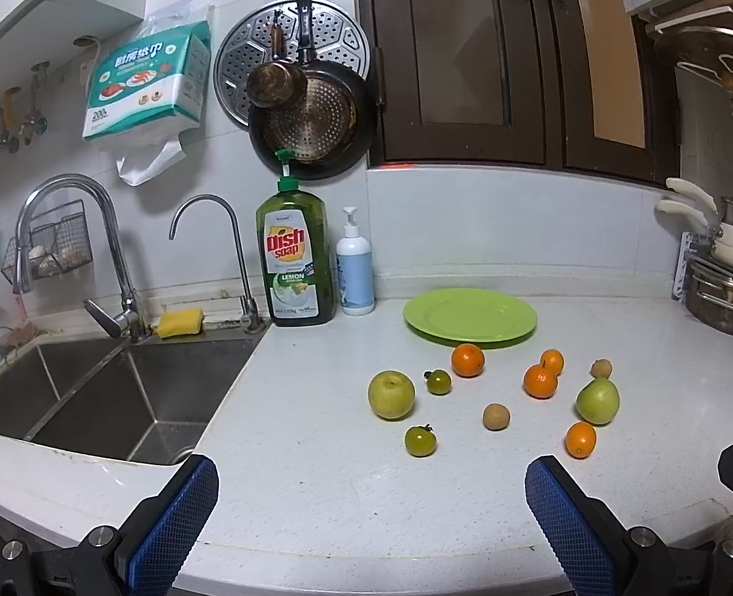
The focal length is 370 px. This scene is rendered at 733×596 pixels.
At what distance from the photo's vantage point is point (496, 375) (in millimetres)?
443

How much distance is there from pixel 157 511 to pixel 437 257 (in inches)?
26.73

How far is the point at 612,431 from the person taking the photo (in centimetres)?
31.6

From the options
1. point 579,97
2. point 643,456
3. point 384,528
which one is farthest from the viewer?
point 579,97

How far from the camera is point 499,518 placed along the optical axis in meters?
0.24

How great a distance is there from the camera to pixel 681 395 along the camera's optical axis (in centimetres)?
35.3

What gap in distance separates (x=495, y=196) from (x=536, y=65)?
32.9cm

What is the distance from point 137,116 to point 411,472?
26.86 inches

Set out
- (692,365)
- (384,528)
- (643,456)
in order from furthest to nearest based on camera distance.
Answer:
1. (692,365)
2. (643,456)
3. (384,528)

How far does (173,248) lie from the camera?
0.72 metres

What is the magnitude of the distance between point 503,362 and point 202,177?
0.64 m

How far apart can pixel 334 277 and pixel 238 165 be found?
0.29 metres

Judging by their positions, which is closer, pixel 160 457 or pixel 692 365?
pixel 692 365

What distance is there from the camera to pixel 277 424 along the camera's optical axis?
0.38m

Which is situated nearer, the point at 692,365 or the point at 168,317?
the point at 692,365

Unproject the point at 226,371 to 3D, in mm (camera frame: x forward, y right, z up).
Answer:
(661, -267, -133)

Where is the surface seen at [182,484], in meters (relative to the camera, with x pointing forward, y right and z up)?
(0.080, -0.049, -0.047)

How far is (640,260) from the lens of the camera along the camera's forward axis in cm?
67.3

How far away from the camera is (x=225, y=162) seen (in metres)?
0.66

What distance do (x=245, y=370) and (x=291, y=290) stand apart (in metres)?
0.16

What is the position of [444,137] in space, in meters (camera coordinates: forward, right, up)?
(0.691, 0.152, 0.327)

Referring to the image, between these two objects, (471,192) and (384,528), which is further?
(471,192)

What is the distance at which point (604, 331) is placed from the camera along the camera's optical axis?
0.54 m
